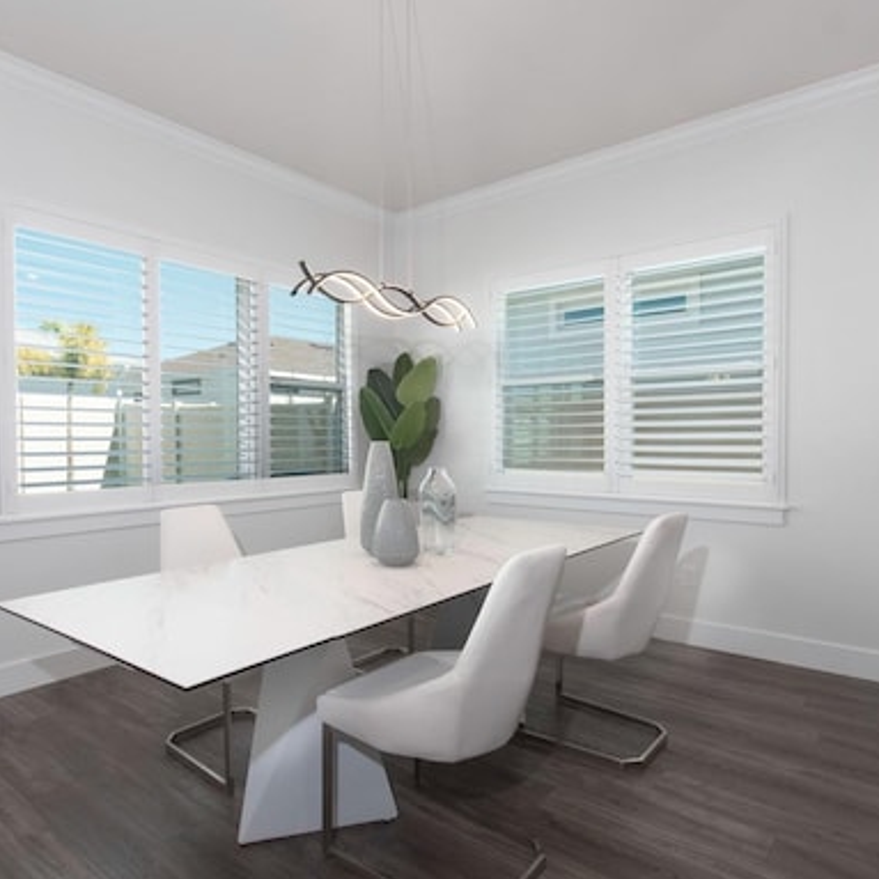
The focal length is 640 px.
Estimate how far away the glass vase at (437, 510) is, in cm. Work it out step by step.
Edges: (437, 466), (437, 554)
Real span: about 37.7 cm
Span in the image = 554 - 466 = 88 px
Depth = focal length * real span / span in the image = 640 * 37.7 / 88 = 274.2 cm
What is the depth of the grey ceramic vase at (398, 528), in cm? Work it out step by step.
Edges: (395, 497), (395, 567)
Real span: about 25.7 cm
Span in the image = 567 - 497 = 70 px
Depth = focal length * real span / span in the image = 640 * 25.7 / 70 = 235.0 cm
